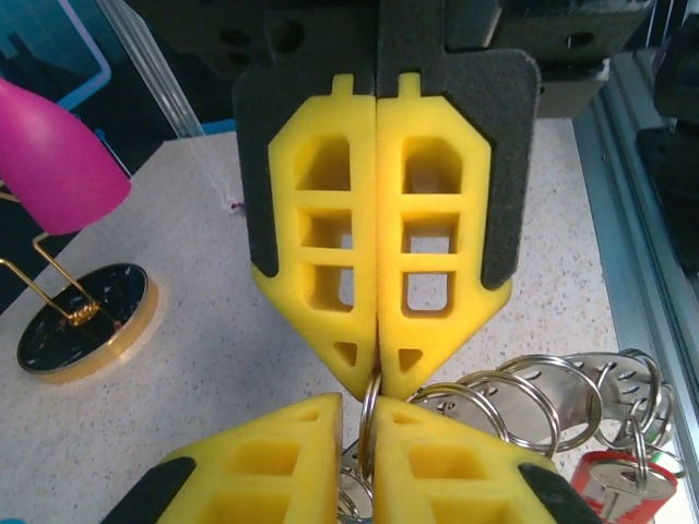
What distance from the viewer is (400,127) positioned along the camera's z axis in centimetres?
7.4

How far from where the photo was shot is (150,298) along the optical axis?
47.3cm

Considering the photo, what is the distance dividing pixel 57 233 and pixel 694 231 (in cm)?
53.1

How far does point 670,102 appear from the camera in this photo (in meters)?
0.320

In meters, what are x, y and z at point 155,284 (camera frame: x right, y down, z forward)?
(-0.230, 0.027, 0.503)

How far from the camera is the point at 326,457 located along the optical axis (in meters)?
0.066

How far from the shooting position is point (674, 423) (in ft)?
0.873

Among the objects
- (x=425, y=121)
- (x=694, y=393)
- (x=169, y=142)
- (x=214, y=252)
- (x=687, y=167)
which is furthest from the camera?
(x=169, y=142)

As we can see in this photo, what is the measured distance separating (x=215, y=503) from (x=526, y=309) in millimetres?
330

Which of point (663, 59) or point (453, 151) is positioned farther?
point (663, 59)

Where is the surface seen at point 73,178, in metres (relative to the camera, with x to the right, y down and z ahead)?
(-0.219, -0.066, 0.335)

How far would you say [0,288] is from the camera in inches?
22.07

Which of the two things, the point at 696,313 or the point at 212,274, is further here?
the point at 212,274

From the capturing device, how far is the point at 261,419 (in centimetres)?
7.7

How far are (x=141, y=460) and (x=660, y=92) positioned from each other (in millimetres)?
503

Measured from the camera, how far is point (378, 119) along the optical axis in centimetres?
7.5

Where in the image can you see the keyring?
[368,421]

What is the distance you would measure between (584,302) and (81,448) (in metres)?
0.445
